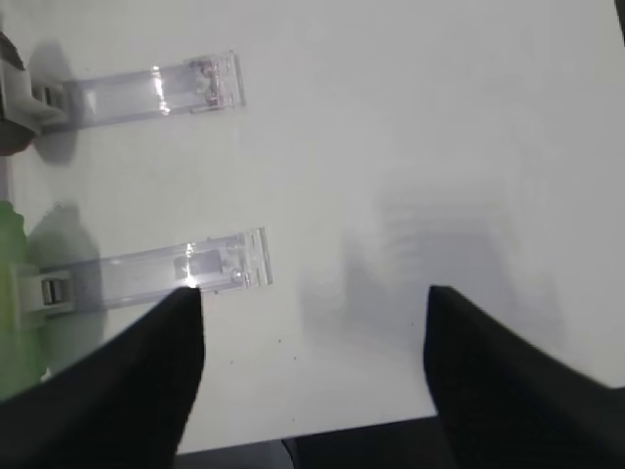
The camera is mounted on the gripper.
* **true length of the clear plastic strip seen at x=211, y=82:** 4.9 inches
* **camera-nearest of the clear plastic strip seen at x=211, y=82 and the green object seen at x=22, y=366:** the green object
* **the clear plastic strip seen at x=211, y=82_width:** 1.3 inches
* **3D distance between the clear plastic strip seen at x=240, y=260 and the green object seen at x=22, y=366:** 5.4 inches
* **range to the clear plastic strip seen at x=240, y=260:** 12.7 inches
